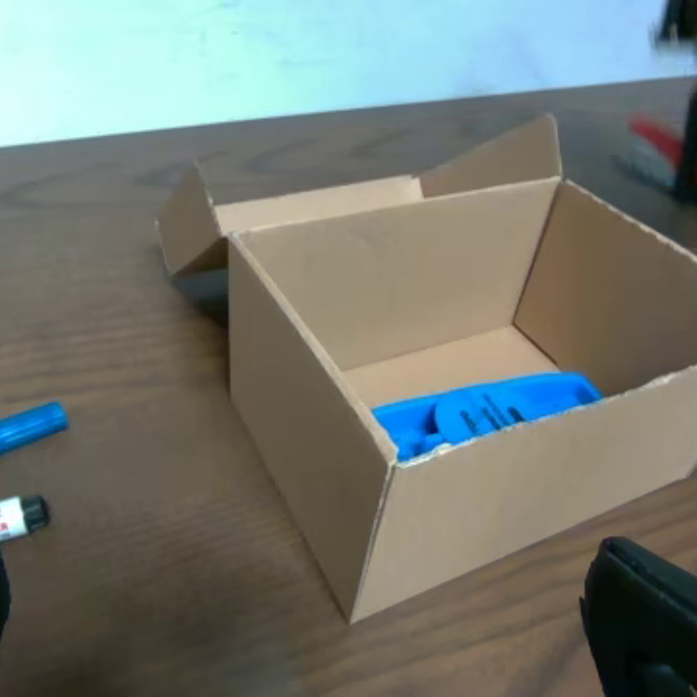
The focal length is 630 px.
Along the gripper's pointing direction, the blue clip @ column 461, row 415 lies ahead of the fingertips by 17.6 cm.
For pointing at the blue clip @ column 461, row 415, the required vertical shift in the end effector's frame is down.
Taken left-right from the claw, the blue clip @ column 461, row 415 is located 7.9 cm to the right.
